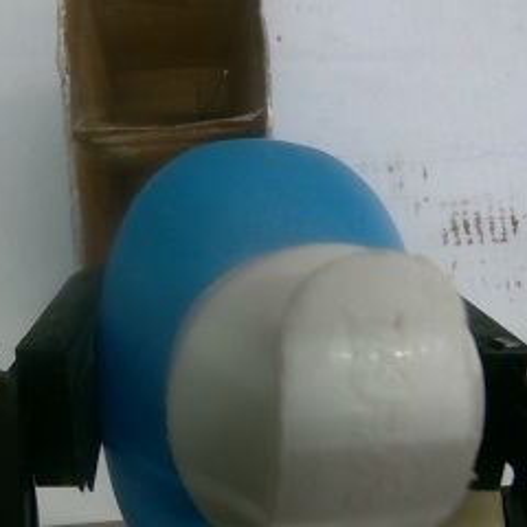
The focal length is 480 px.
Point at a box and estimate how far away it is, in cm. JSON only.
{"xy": [161, 58], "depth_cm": 38.2}
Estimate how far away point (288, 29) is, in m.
0.415
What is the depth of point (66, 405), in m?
0.072
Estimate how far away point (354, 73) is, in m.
0.419
